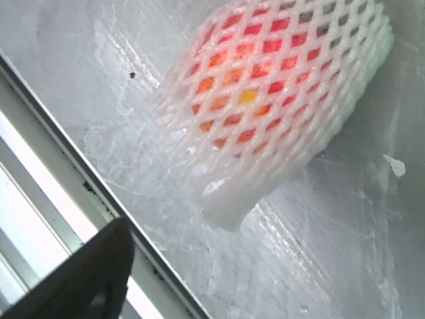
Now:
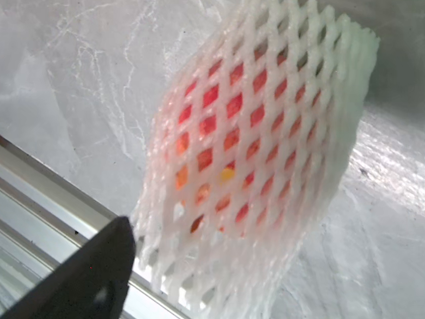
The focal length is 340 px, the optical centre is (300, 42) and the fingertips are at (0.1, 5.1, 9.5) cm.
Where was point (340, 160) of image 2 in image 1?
[328, 131]
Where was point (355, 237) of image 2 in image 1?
[292, 209]
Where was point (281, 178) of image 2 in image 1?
[287, 122]
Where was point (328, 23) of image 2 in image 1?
[377, 14]
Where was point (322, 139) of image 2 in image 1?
[326, 108]
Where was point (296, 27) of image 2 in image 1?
[358, 5]
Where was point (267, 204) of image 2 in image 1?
[269, 139]
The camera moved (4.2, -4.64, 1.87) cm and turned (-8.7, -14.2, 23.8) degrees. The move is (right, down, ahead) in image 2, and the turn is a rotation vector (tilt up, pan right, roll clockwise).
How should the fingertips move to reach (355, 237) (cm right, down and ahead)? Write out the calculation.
In image 1: (292, 209)
Lens distortion: small
With the camera's turn undone = (292, 209) rotated by (8.7, 14.2, -23.8) degrees = (431, 128)
Shift in y = 128 - 237 = -109 px
Pixels from centre = 128 - 42 = 86 px
Depth = (focal length * move down - pixels from centre * move ahead) / shift = (340 * (-4.64) - 86 * 1.87) / (-109) = (-1577.6 - 160.82) / (-109) = -1738.42 / (-109) = 15.9 cm
Right of the camera ≈ 2.6 cm
Down from the camera ≈ 8.5 cm
From the fingertips = (right, down, depth) - fingertips = (2.6, 8.5, 15.9) - (0.1, 5.1, 9.5) = (2.5, 3.4, 6.4) cm
Between the fingers? no
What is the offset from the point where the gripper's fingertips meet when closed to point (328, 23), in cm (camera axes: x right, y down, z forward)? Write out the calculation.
In image 1: (377, 14)
Lens distortion: small
With the camera's turn undone = (377, 14) rotated by (8.7, 14.2, -23.8) degrees = (442, -94)
Shift in y = -94 - 23 = -117 px
Pixels from centre = -94 - 42 = -136 px
Depth = (focal length * move down - pixels from centre * move ahead) / shift = (340 * (-4.64) - (-136) * 1.87) / (-117) = (-1577.6 - (-254.32)) / (-117) = -1323.28 / (-117) = 11.3 cm
Right of the camera = (x - centre x) * depth / focal length = (328 - 300) * 11.3 / 340 = 0.9 cm
Down from the camera = (y - centre y) * depth / focal length = (23 - 42) * 11.3 / 340 = -0.6 cm
From the fingertips = (right, down, depth) - fingertips = (0.9, -0.6, 11.3) - (0.1, 5.1, 9.5) = (0.8, -5.7, 1.8) cm
Between the fingers? no
